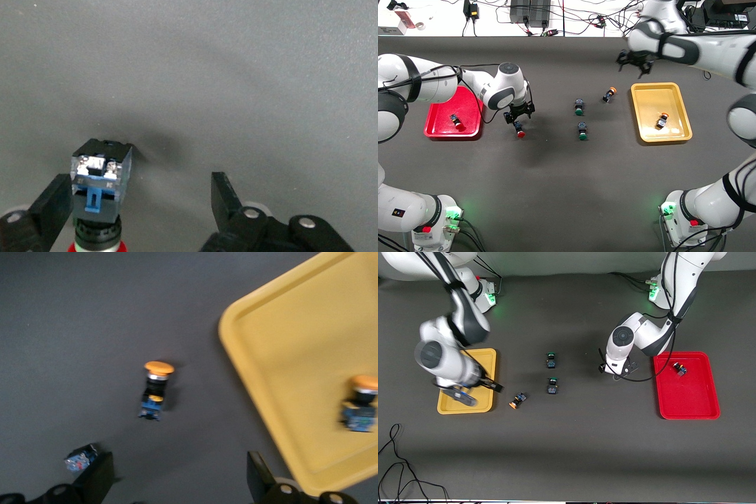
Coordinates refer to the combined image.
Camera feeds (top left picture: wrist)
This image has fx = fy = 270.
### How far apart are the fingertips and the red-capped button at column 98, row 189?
27 millimeters.

